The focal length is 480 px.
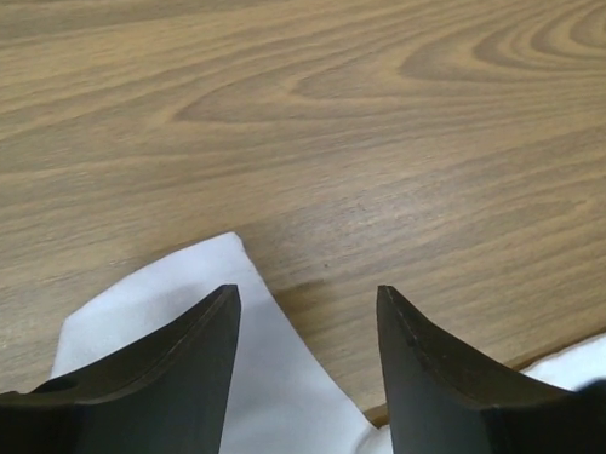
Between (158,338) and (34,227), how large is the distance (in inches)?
3.64

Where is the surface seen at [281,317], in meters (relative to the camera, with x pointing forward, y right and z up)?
(0.180, -0.008, -0.034)

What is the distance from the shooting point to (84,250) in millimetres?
169

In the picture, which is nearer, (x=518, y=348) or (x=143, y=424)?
(x=143, y=424)

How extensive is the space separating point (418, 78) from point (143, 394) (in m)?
0.166

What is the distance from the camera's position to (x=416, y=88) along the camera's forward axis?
19.4cm

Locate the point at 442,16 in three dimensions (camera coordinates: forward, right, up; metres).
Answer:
(0.198, 0.059, 0.089)

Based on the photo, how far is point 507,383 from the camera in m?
0.072

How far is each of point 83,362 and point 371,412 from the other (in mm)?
108

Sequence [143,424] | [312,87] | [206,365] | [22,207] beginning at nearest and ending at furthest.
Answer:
[143,424] → [206,365] → [22,207] → [312,87]

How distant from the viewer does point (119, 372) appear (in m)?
0.083

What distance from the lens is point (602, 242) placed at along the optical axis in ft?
0.688

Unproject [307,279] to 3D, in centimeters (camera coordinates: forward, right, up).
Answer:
(18.3, 0.2, -2.0)

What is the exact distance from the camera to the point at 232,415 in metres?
0.174

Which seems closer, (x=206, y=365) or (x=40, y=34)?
(x=206, y=365)

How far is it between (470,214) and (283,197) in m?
0.080

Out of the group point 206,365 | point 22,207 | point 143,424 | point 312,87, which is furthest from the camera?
point 312,87

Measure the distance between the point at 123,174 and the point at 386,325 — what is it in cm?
10.7

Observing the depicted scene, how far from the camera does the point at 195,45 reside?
0.585 feet

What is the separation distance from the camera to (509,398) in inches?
2.49

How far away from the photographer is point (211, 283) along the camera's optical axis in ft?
0.567

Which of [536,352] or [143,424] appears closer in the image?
[143,424]

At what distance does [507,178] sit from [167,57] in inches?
5.73
